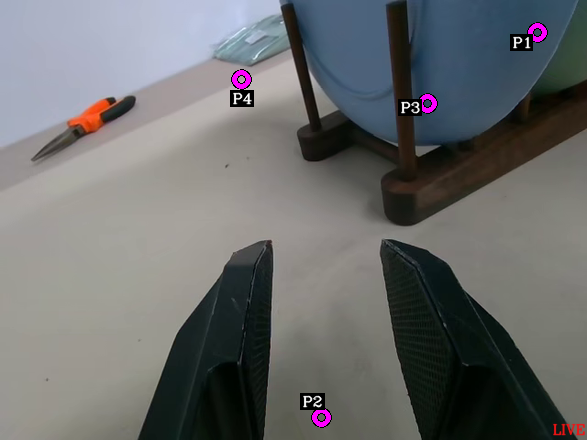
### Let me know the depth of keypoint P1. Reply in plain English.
From where the picture was taken, keypoint P1 is about 12 cm away.

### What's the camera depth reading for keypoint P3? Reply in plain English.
Measured from the camera, keypoint P3 is 15 cm away.

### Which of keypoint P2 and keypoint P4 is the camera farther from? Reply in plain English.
Checking keypoint P2 against keypoint P4, the farther from the camera turns out to be keypoint P4.

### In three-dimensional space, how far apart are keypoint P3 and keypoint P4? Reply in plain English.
From keypoint P3 to keypoint P4 it is 36 cm.

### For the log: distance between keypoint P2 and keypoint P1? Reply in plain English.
The distance of keypoint P2 from keypoint P1 is about 14 cm.

